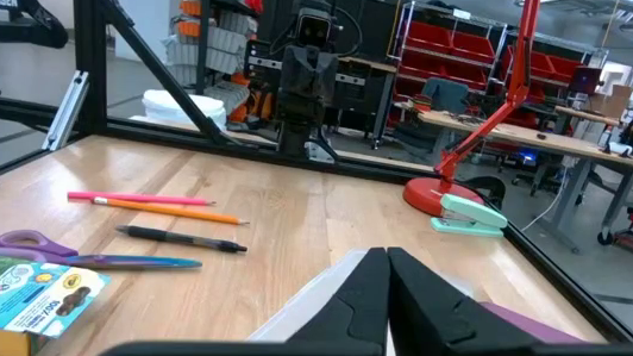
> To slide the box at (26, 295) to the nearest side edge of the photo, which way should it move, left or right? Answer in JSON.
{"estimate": "left"}
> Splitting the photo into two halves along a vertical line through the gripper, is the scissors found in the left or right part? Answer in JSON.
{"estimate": "left"}
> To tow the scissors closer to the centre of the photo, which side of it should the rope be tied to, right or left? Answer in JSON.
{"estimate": "right"}
